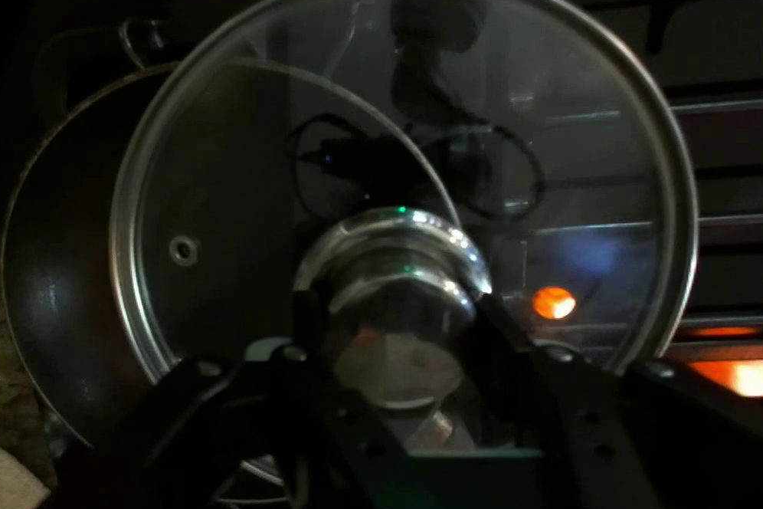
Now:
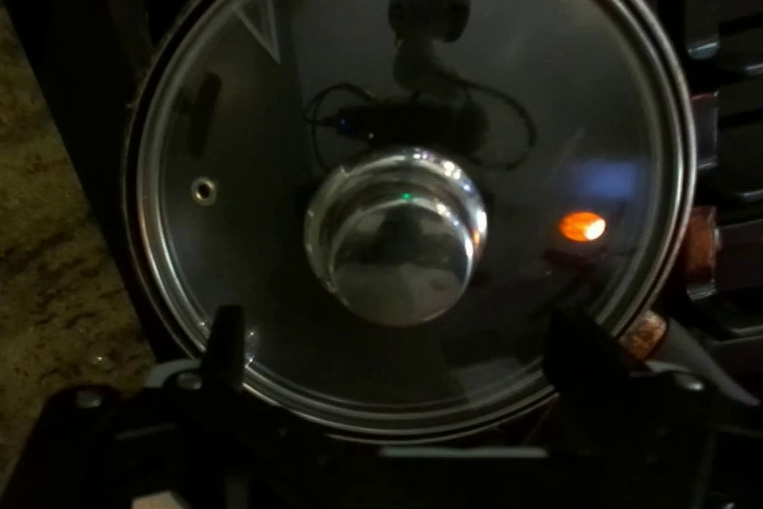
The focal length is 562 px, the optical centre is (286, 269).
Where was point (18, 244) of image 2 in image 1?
out of view
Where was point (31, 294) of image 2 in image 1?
out of view
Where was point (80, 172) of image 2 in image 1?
out of view
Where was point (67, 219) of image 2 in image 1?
out of view
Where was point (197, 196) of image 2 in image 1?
moved
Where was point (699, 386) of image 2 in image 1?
on the gripper
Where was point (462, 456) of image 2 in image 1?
on the gripper
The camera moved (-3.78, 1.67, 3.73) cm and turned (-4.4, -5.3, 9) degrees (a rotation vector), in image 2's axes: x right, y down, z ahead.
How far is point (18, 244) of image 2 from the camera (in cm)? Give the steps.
Same point in image 1: out of view, so can't triangulate
Depth ~ 34.0 cm
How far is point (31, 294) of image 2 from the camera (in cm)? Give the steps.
Same point in image 1: out of view, so can't triangulate
Depth ~ 35.5 cm
